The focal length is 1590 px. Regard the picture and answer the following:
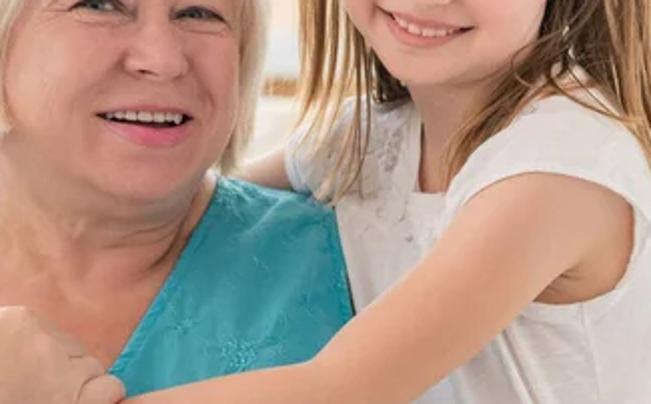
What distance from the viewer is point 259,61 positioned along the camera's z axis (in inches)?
70.0

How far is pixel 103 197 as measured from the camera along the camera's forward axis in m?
1.70

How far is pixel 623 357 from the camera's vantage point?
1698 mm

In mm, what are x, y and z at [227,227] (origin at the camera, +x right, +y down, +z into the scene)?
(-111, 28, 1804)

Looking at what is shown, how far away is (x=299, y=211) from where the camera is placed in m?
1.84

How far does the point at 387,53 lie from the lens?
67.1 inches

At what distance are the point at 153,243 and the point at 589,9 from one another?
1.81ft

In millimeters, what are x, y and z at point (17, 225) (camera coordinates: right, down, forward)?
(-346, 26, 1774)

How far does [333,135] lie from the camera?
1913mm

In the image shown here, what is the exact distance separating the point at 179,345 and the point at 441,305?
11.6 inches

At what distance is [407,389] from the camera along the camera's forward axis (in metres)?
1.57

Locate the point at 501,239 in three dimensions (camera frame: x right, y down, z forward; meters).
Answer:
(0.17, 0.04, 1.57)

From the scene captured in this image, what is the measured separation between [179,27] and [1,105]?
0.21 m

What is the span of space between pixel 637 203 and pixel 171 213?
0.50 meters

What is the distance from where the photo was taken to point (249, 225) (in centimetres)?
181

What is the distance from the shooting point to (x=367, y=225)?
181 cm

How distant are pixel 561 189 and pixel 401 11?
25 centimetres

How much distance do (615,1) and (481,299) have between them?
0.43 metres
